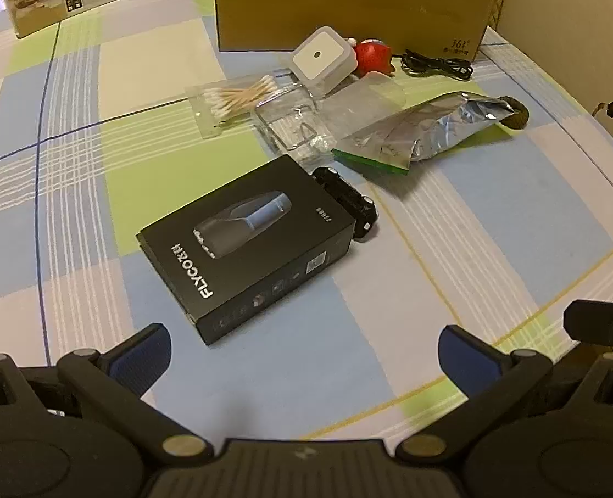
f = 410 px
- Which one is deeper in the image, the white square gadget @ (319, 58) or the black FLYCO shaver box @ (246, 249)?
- the white square gadget
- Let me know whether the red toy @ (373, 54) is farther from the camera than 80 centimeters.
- no
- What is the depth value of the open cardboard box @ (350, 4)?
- 40.2 centimeters
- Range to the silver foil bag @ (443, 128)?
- 32.8 centimeters
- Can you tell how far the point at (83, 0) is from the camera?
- 48.3 centimeters
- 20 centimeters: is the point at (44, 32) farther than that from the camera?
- yes
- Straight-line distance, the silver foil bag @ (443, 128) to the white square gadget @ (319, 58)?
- 15.7 centimeters
